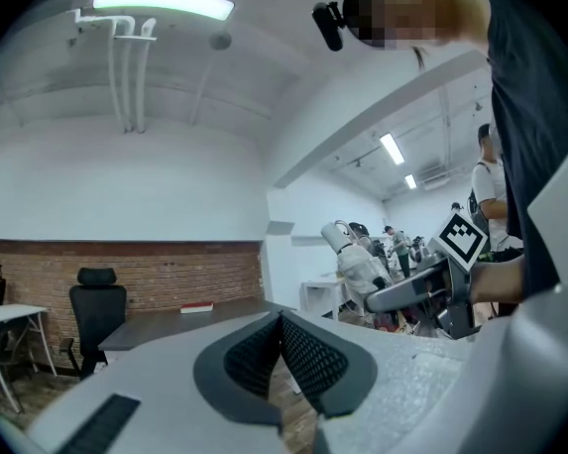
[request] how far apart the spot at pixel (321,124) and the table at (174,326)
Use m.
[reply] roughly 2.15 m
[request] How far is the spot at pixel (305,229) located from the spot at pixel (195,162)? Use m.
[reply] It's about 1.88 m.
[request] I'd like the distance from the camera to the table at (174,326). Use m.
[reply] About 0.72 m.
[request] Tell me the distance between the camera and the spot at pixel (165,263). Use m.
[reply] Looks like 1.30 m.
[request] Where along the depth axis is the spot at pixel (195,162), counting from the camera? Use m.
[reply] 1.67 m or so.
[request] Who is nearer to the camera, the spot at pixel (233,270) or the spot at pixel (322,130)?
[reply] The spot at pixel (322,130) is closer to the camera.
[request] Tell me which of the spot at pixel (321,124) and the spot at pixel (305,229) is more distant from the lens.
[reply] the spot at pixel (305,229)
[request] If I'm looking through this camera, how far away is the spot at pixel (232,127)? Use m.
[reply] Somewhere near 2.06 m.
